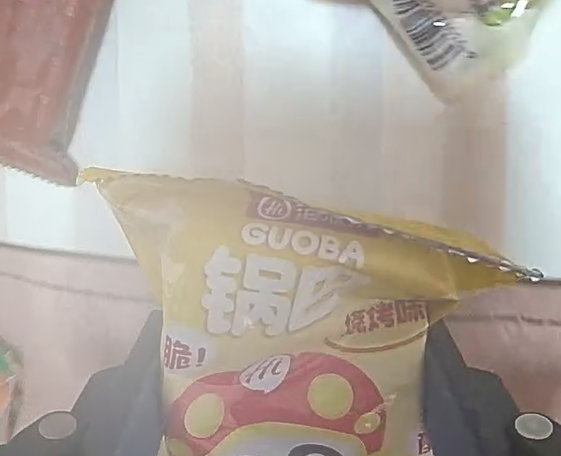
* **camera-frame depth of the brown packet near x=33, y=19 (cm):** 10.6
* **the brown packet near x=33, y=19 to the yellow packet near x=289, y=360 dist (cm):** 9.5
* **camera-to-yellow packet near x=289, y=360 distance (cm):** 10.1
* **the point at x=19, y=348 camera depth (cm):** 13.4
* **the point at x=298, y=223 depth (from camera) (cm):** 9.7
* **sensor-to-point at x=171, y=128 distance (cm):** 11.0
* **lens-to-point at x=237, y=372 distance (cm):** 10.2
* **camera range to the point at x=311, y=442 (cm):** 10.2
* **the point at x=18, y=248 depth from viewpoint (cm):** 12.7
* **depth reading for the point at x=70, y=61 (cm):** 10.9
